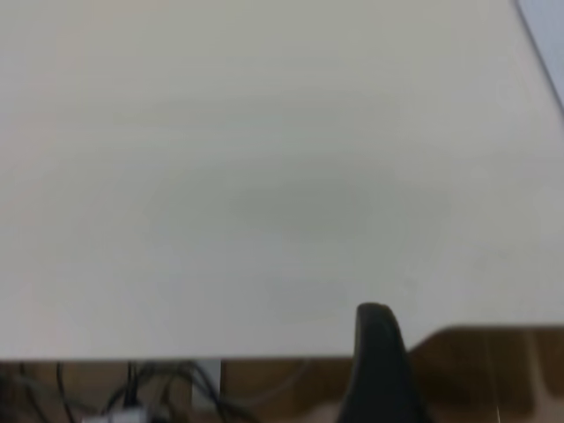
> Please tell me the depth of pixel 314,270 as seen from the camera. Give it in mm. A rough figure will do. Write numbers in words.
Four hundred sixty-six millimetres.
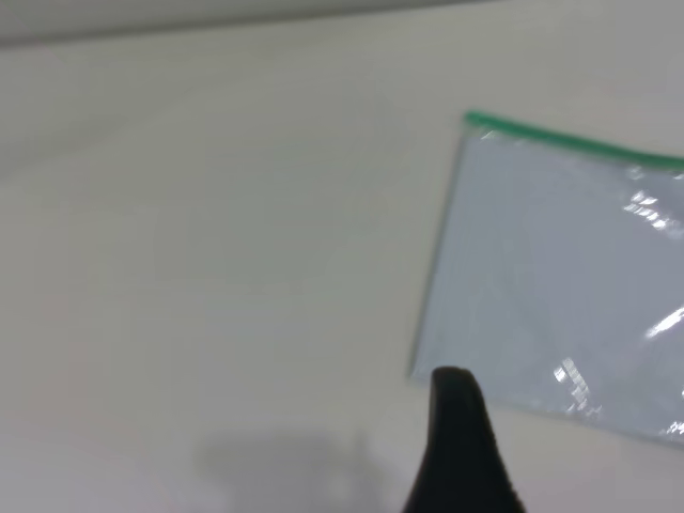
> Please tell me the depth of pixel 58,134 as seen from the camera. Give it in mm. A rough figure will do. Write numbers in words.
Five hundred sixty millimetres.
